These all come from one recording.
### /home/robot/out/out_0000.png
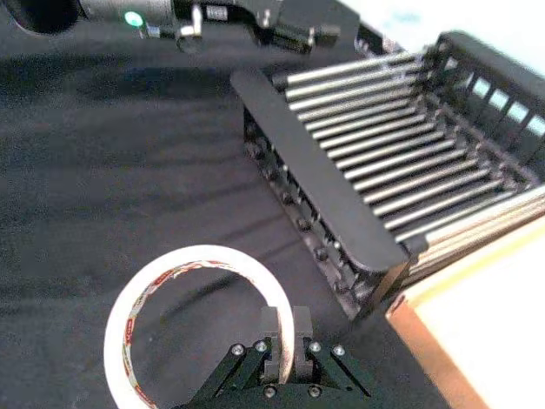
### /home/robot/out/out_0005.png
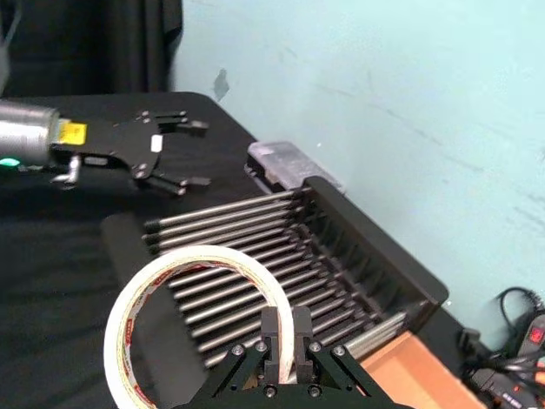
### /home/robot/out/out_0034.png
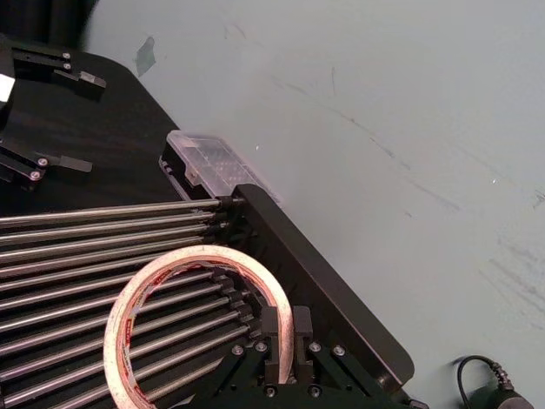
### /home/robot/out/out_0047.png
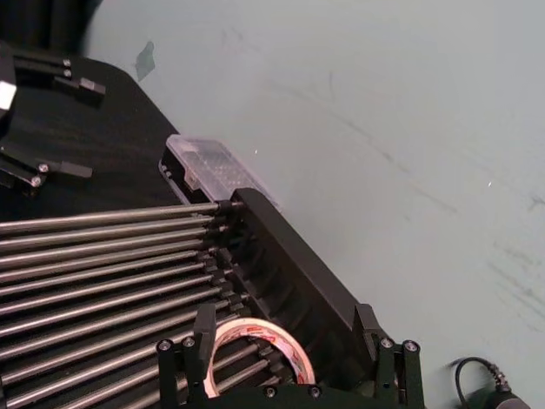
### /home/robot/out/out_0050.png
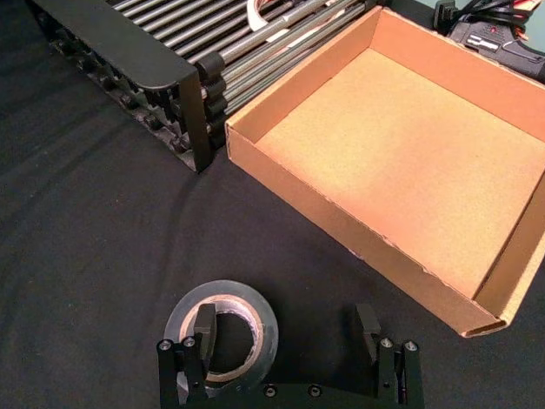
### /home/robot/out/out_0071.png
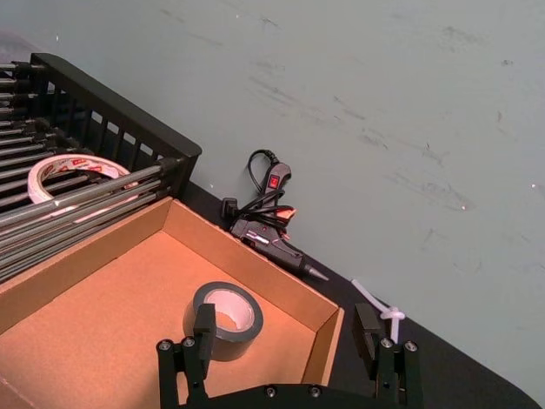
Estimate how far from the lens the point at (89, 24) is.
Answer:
44.7 cm
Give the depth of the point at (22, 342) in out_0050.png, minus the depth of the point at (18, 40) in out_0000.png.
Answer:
-32.6 cm
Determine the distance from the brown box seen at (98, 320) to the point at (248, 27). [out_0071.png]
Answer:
32.0 cm
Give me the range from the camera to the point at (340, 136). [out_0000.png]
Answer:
38.3 cm
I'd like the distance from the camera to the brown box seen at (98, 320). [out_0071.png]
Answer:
24.3 cm
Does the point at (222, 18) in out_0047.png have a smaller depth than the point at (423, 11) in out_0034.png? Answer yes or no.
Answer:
no
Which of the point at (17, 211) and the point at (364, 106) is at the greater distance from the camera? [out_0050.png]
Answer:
the point at (364, 106)
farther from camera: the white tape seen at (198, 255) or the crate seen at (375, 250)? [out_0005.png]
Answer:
the crate
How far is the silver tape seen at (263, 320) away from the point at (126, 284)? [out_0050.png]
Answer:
9.0 cm
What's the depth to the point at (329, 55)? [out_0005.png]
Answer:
52.0 cm
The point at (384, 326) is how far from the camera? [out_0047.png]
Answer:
34.8 cm
